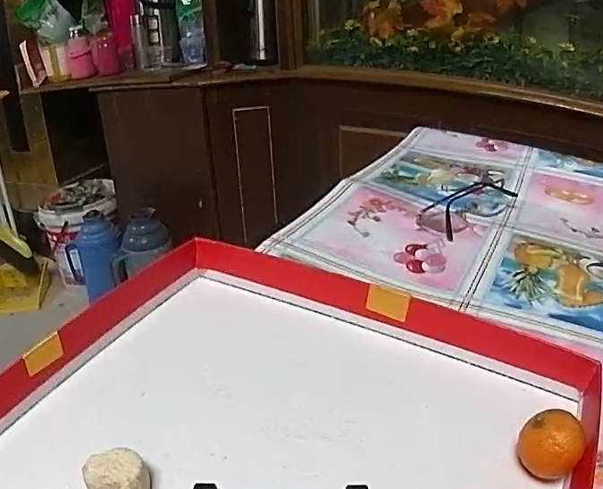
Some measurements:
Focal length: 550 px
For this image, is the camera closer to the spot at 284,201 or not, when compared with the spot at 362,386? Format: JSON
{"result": false}
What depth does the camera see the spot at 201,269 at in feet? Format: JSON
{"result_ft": 1.2}
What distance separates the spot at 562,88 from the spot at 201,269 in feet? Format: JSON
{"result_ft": 3.9}
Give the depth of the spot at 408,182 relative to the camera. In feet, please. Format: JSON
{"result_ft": 1.8}
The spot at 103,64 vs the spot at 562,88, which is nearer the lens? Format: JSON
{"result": "spot at 562,88"}
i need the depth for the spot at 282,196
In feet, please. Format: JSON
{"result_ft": 5.3}
